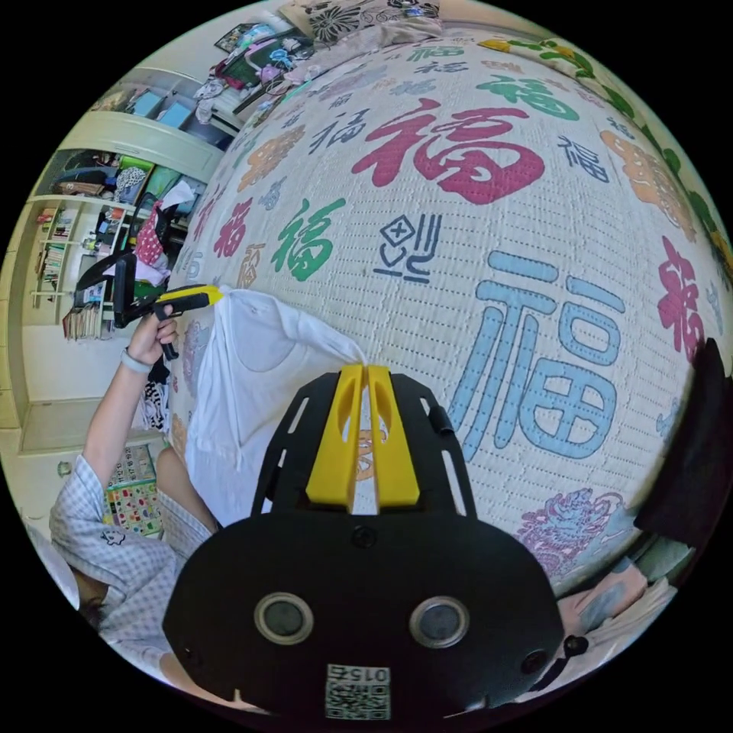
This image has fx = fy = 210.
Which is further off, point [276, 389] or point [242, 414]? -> Point [242, 414].
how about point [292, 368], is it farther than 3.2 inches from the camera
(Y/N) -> Y.
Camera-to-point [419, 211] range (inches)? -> 5.3 inches.
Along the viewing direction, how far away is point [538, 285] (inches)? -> 4.1 inches.
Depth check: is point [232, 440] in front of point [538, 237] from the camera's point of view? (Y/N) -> N.
